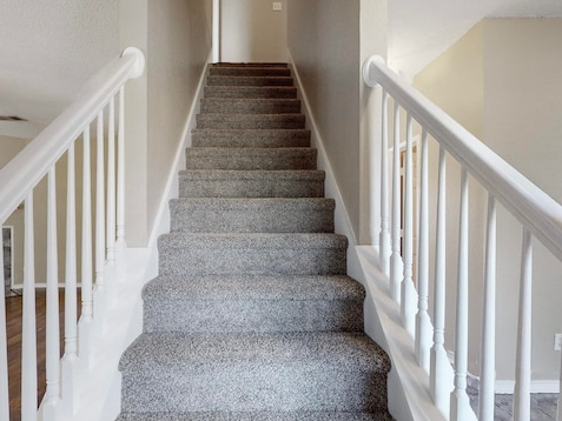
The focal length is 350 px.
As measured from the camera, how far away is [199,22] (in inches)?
112

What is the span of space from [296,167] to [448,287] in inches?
66.1

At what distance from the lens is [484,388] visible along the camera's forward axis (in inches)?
33.1

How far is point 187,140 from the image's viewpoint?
2.20 metres

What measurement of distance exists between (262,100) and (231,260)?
1741mm

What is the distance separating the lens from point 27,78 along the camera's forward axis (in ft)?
9.70

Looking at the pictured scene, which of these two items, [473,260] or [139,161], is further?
[473,260]

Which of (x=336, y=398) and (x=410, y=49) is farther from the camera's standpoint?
(x=410, y=49)

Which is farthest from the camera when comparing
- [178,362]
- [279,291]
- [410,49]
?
[410,49]

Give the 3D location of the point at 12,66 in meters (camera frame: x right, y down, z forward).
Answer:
(-2.19, -1.18, 2.71)

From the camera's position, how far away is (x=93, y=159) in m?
4.94

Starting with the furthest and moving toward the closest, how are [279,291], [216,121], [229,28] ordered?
[229,28] > [216,121] > [279,291]

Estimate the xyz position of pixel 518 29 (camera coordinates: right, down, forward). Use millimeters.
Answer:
(1676, -1284, 2693)

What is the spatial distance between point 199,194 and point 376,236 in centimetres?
98

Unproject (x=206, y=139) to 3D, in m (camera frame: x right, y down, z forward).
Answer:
(-0.51, -0.48, 2.34)

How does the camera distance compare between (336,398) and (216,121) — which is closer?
(336,398)

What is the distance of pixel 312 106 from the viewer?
2.44 m

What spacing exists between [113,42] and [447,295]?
3124mm

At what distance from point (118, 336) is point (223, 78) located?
2771 millimetres

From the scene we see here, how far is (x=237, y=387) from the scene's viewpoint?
1.08 metres

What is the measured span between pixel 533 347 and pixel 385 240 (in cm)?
206

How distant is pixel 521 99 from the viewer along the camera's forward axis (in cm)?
266

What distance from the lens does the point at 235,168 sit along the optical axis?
217 centimetres
